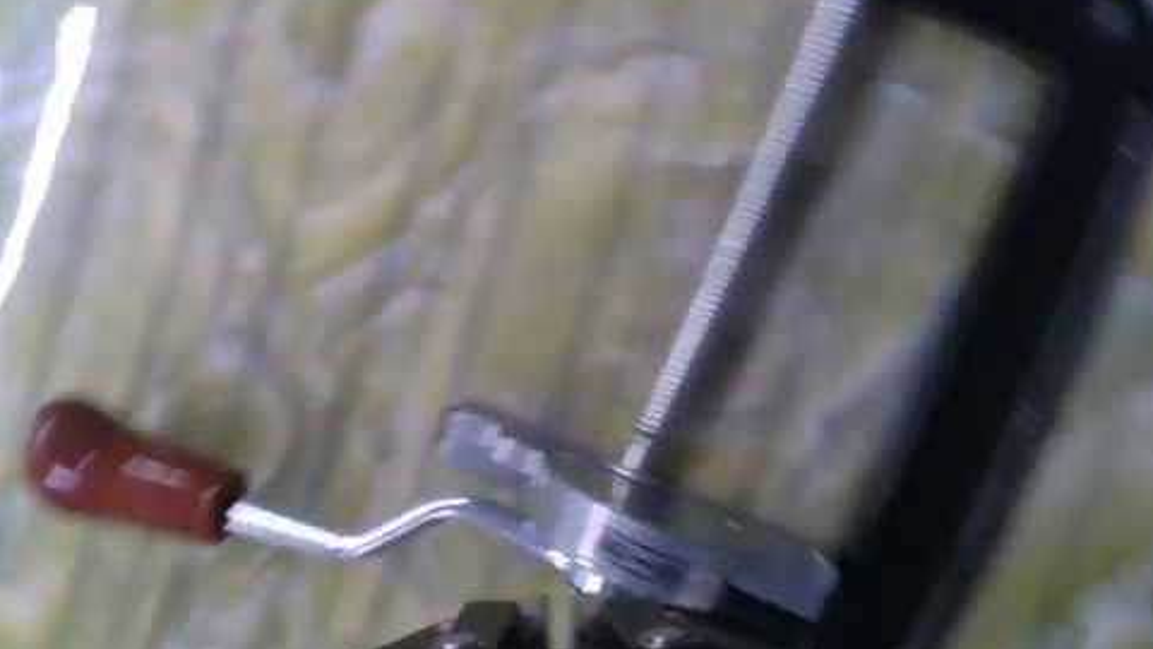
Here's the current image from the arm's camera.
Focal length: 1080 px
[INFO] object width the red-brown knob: 0.030m
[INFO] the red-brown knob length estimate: 0.073m
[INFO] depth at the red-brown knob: 0.383m
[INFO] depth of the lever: 0.397m
